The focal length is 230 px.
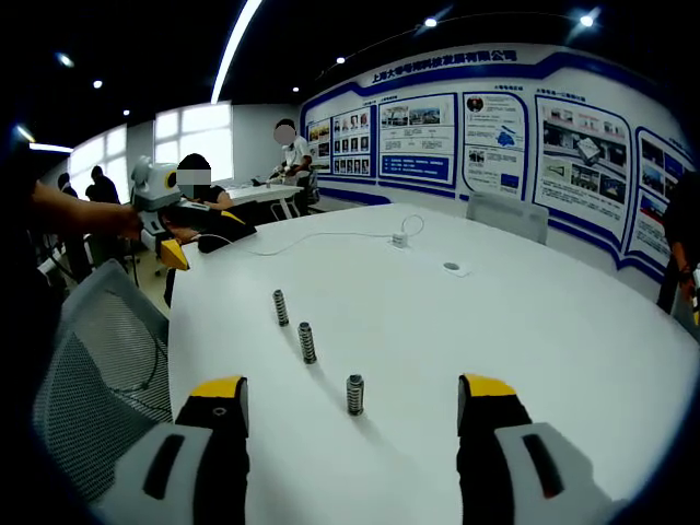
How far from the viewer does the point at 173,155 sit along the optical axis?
293.0 cm

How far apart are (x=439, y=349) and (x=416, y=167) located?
8.416 feet

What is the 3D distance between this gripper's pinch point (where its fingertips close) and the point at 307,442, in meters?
0.12

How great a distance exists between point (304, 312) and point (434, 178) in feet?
7.82

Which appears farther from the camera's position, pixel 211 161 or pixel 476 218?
pixel 211 161

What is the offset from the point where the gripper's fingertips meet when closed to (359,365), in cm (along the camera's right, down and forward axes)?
(0.2, 5.4, 13.9)

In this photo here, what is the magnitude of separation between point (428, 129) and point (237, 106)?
375.1 cm

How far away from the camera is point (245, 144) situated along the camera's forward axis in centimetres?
371.3

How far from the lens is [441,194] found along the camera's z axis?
227.2cm

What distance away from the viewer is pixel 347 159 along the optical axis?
10.924 feet

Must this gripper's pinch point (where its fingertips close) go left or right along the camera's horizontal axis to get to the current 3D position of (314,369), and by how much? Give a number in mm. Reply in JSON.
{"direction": "left", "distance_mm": 52}

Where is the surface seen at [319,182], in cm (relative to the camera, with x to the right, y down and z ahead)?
(-65.8, -171.1, 419.0)

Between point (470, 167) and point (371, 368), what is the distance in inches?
88.94

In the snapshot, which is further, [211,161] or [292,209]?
[211,161]

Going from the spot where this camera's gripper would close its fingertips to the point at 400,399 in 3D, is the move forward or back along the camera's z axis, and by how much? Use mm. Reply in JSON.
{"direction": "forward", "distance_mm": 93}

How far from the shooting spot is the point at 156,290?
184.0 centimetres

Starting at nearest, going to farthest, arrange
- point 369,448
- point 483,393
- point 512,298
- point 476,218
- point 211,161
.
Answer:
point 483,393
point 369,448
point 512,298
point 476,218
point 211,161

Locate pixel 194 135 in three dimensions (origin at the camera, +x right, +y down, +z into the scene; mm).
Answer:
(-3039, -2581, 3022)

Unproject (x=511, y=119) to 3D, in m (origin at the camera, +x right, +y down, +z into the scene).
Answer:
(1.385, -1.331, 1.342)

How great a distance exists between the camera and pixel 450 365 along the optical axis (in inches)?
10.10

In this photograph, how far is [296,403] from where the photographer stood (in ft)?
0.70

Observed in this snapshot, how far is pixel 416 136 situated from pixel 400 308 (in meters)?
2.53

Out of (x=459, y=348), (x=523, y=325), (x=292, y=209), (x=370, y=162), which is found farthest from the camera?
(x=370, y=162)

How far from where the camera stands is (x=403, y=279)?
464 mm

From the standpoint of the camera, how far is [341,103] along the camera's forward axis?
117.66 inches

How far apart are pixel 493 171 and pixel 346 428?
2.26 metres

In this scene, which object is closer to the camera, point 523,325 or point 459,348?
point 459,348
